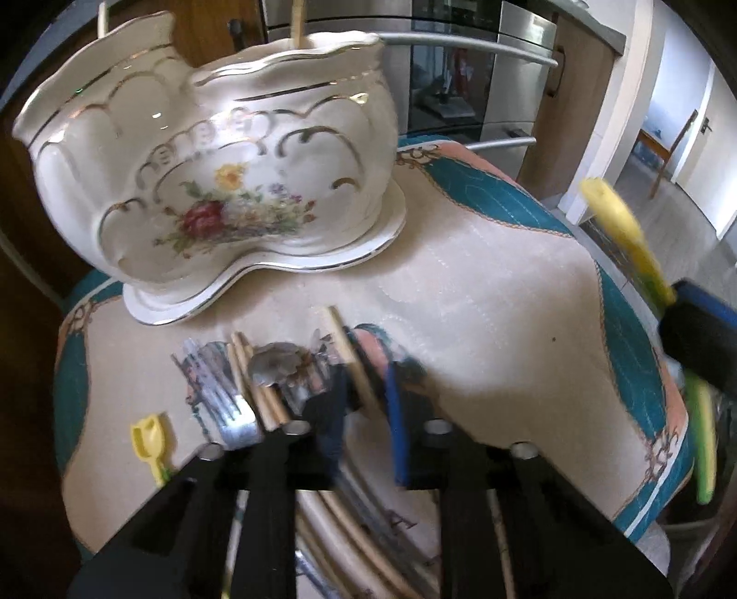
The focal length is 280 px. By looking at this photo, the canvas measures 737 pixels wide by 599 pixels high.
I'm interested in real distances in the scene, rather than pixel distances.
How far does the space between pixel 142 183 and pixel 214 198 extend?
31 mm

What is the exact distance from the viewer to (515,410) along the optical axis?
114 millimetres

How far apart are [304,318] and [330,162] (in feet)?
0.27

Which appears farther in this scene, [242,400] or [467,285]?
[467,285]

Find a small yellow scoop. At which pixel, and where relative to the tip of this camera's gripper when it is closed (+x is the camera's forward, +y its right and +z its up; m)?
(148,443), offset (-0.026, -0.118, -0.040)

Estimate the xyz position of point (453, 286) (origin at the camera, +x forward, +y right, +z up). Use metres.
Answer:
(0.151, 0.047, 0.010)

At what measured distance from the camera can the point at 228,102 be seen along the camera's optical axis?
67 mm

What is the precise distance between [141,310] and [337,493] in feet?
0.46

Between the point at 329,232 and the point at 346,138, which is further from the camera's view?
the point at 329,232

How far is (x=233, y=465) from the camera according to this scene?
0.212ft

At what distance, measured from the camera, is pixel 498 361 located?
12.8 centimetres

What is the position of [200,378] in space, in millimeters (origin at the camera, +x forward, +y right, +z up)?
(127, -88, -39)

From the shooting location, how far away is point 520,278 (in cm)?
15.3

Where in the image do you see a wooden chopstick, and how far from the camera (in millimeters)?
(343,350), 135 millimeters

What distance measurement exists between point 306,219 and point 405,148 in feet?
0.55

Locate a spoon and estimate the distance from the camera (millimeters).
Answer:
(277, 369), 129 millimeters

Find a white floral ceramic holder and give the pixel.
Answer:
(221,175)

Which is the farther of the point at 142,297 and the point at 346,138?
the point at 142,297

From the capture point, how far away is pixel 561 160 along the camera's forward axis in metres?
0.69

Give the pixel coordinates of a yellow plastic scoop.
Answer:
[617,231]

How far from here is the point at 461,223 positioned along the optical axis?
0.18 meters

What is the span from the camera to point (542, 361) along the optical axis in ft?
0.41

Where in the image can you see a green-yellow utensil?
[703,443]
